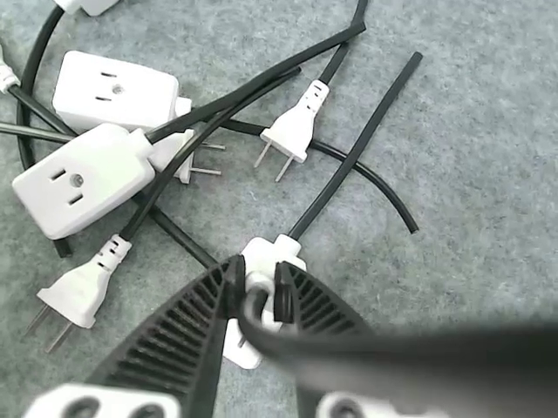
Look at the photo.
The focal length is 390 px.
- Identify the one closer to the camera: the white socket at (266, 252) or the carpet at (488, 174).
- The white socket is nearer the lens.
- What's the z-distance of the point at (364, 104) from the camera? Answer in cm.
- Roughly 21.0 cm from the viewpoint.
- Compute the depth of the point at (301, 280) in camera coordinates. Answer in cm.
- Depth: 12.1 cm.
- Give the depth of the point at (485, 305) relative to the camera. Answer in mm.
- 192 mm.
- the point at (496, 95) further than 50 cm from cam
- no
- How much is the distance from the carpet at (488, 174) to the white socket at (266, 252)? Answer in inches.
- About 5.0 in.
